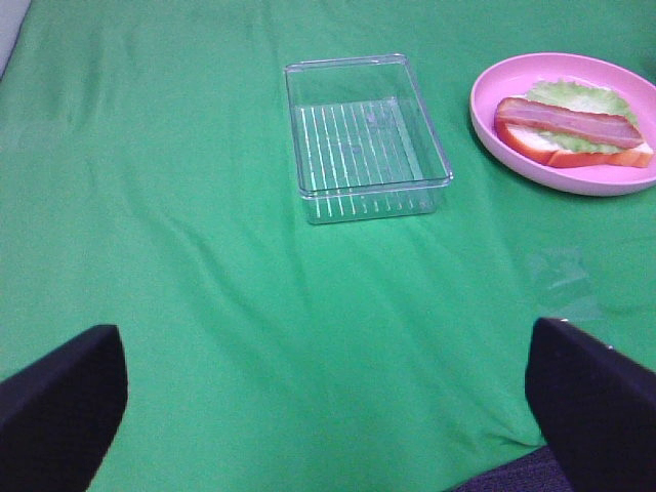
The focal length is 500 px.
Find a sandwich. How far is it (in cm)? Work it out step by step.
Location: (564, 123)
Edge pixels: (494, 124), (637, 124)
Apparent span = 637 - 494 = 143 px
Real span ≈ 13.8 cm
Distance from the camera = focal length · real span / apparent span = 500 · 13.8 / 143 = 48.3 cm
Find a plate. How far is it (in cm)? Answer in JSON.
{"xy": [514, 76], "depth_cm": 57.8}
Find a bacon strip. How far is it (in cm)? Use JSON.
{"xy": [596, 127], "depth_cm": 50.0}
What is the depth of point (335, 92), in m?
0.569
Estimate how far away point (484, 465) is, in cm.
33.3
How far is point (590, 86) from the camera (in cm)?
56.7
